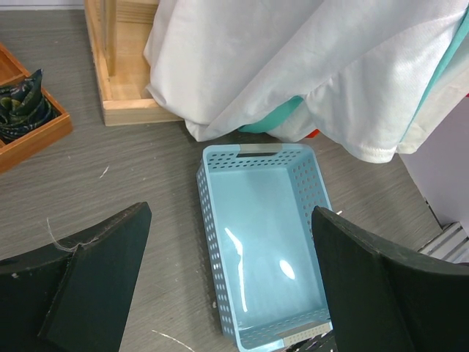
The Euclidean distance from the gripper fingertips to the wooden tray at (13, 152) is 38.0 cm.
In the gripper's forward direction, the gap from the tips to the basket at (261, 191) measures 24.2 cm.
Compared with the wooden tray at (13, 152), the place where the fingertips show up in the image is lower.
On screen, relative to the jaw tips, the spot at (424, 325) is lower.
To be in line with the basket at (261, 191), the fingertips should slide 5.1 cm to the right.
